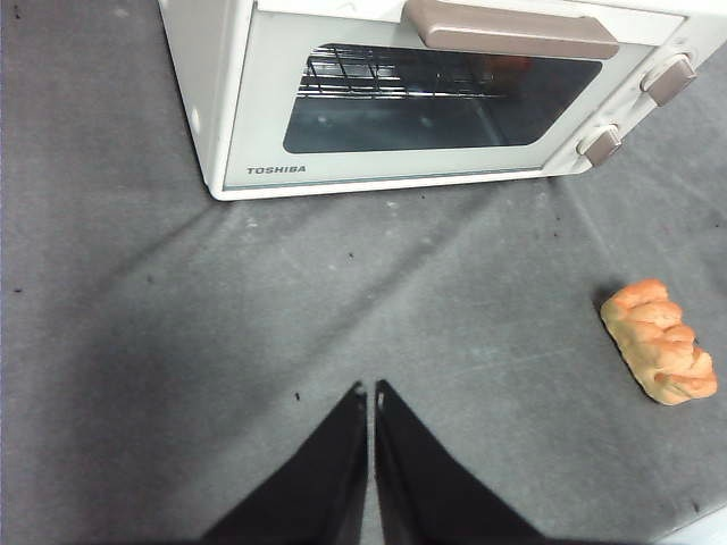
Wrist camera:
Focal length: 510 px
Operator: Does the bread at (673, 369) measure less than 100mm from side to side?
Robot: Yep
